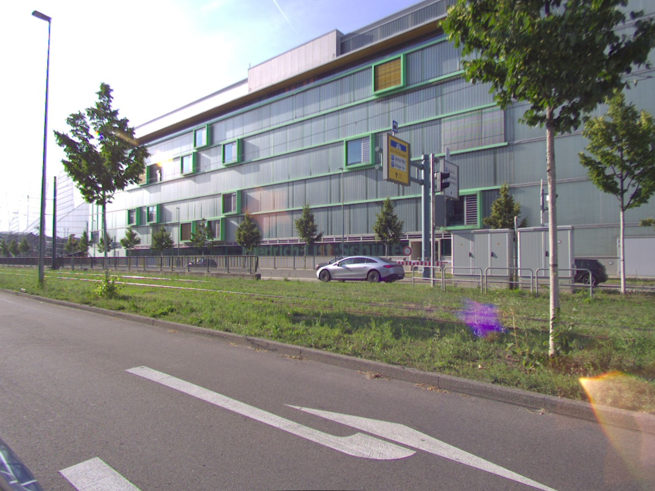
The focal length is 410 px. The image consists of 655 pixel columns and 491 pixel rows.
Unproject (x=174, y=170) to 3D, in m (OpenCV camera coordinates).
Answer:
(-26.18, -12.48, 69.22)

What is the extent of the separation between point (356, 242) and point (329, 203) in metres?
5.95

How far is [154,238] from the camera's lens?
61.4 metres

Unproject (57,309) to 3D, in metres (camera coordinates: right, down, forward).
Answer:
(-7.27, 1.68, 10.86)

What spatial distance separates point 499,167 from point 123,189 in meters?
31.7

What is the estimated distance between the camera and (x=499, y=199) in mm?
35570

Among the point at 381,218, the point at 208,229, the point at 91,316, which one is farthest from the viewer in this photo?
the point at 208,229

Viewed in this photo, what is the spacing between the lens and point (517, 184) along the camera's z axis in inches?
1372

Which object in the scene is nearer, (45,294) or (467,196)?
(45,294)

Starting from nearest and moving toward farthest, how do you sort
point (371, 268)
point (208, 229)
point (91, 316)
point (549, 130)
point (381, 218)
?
point (549, 130) < point (91, 316) < point (371, 268) < point (381, 218) < point (208, 229)

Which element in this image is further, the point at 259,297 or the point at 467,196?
the point at 467,196

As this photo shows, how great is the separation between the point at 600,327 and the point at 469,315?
2565 millimetres

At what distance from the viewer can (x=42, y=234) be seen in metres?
15.1

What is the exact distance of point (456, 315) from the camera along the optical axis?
9272mm

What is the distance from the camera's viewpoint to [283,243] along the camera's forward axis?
5239cm

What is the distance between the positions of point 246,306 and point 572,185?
101 ft

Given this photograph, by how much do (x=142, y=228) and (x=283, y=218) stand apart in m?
37.2

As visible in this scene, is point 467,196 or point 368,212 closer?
point 467,196

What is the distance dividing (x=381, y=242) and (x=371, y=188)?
9.05 meters

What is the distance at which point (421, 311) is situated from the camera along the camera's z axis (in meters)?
10.5

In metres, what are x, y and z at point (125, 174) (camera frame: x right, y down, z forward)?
(-6.39, -2.20, 12.83)

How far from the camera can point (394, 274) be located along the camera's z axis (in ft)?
68.6

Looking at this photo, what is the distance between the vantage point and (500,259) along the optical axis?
15144mm
